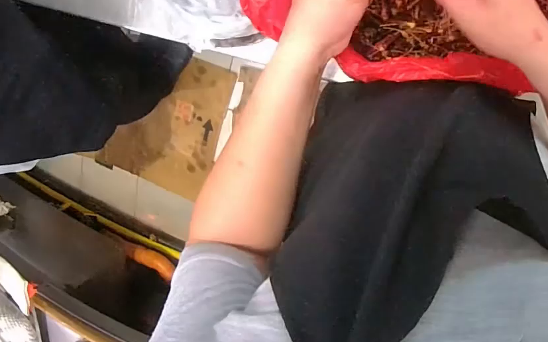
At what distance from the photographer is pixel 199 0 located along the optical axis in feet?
1.518

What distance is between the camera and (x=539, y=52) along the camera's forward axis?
26.4 cm

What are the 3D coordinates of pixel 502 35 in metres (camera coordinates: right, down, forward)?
(0.180, -0.106, 0.274)

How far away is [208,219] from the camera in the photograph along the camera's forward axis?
0.378 meters

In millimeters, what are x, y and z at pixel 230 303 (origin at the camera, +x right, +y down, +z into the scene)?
(-36, 98, 291)

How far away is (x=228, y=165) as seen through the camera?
1.203ft

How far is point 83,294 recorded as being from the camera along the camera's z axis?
34.42 inches

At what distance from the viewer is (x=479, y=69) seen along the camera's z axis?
34.1 cm

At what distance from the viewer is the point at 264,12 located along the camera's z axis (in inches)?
13.48

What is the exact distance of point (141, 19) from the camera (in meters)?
0.547

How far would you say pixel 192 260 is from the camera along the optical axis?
1.162 ft

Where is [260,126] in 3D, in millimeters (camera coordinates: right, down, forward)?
(-12, -38, 348)

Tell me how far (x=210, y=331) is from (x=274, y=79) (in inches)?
8.02
